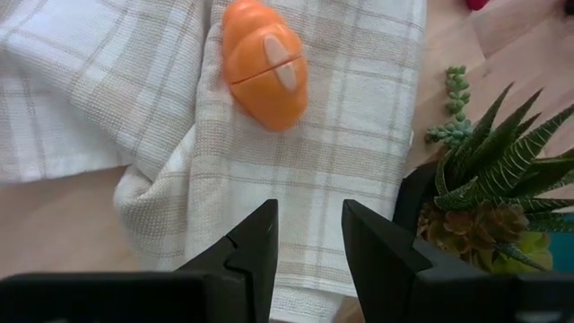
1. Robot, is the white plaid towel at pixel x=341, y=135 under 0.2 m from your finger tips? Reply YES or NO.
YES.
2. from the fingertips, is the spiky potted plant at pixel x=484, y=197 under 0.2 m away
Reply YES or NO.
YES.
